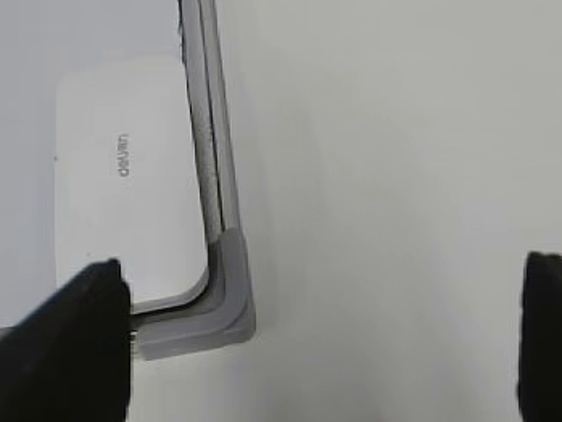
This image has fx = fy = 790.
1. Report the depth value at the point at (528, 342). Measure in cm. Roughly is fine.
11
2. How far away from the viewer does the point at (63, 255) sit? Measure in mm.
338
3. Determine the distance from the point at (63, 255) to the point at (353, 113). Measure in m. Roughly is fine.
0.16
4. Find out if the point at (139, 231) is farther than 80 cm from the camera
nope
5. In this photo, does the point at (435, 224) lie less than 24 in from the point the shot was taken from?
yep
